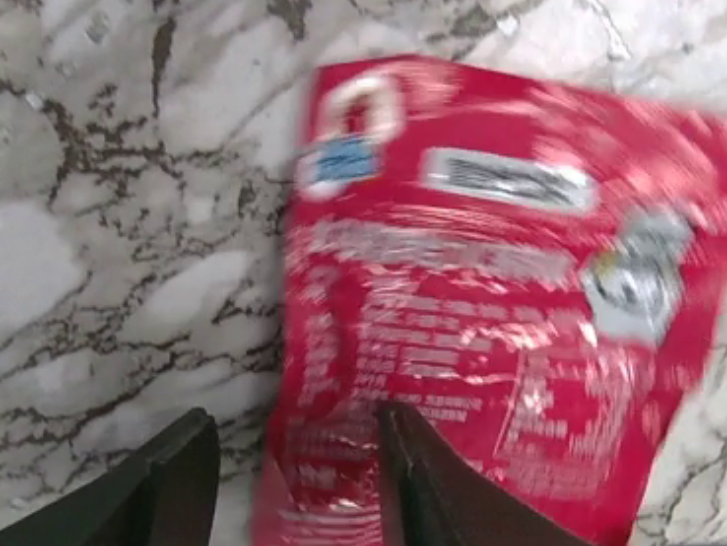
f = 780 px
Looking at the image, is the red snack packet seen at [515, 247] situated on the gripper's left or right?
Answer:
right
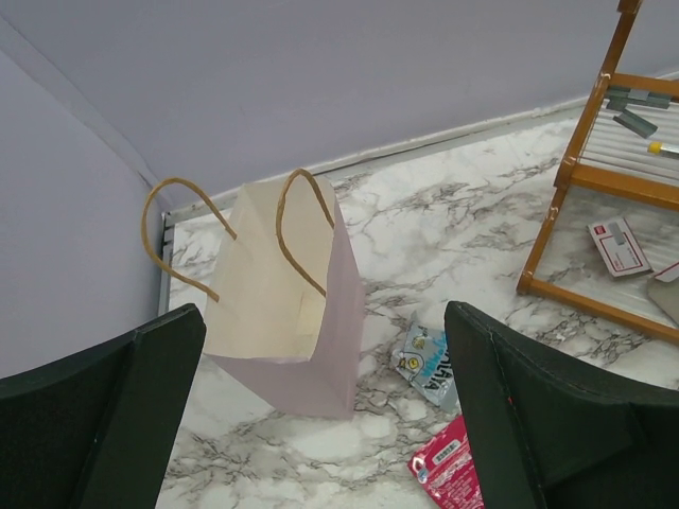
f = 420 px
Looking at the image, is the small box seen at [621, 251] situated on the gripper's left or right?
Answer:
right
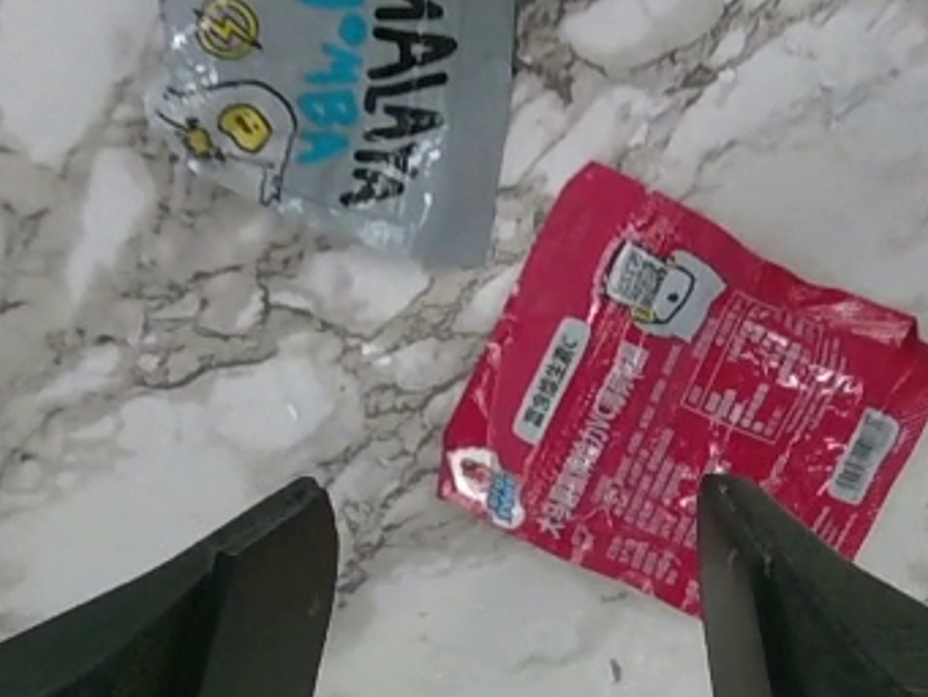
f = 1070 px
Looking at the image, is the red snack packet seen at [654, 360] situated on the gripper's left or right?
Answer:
right
